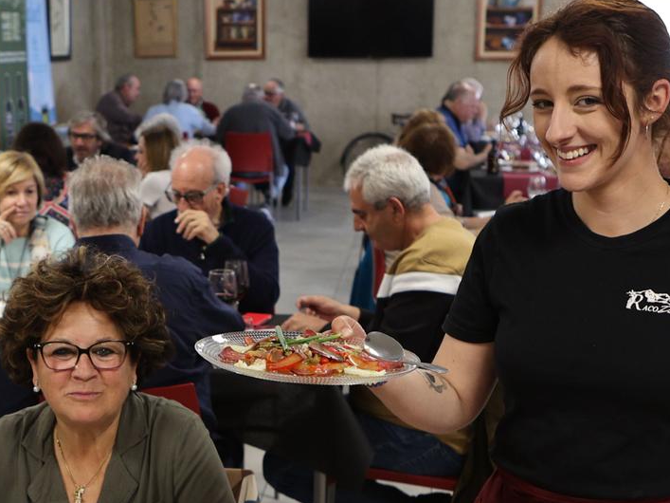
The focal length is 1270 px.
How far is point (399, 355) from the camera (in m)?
2.400
